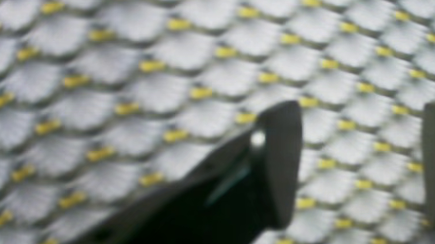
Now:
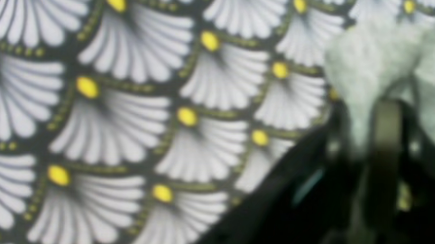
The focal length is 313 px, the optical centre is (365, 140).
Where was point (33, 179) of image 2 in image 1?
[314, 62]
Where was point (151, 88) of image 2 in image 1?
[367, 33]
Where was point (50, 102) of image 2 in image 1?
[329, 30]
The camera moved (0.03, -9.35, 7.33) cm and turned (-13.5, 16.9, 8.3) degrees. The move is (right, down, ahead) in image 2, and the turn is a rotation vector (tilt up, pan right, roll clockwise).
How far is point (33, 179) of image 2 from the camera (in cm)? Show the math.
Same point in image 1: (314, 62)
Lens distortion: too large to triangulate
Estimated depth ≈ 8.7 cm
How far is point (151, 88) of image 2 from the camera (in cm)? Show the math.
Same point in image 1: (367, 33)
Lens distortion: small
Without the rotation = (367, 33) rotated by (13.5, -16.9, -8.3) degrees = (241, -59)
Shift in y = -59 − 88 = -147 px
Pixels from centre = -59 − 140 = -199 px
Depth = (focal length × move down − pixels from centre × move ahead) ÷ shift = (313 × (-9.35) − (-199) × 7.33) ÷ (-147) = (-2926.55 − (-1458.67)) ÷ (-147) = -1467.88 ÷ (-147) = 10.0 cm
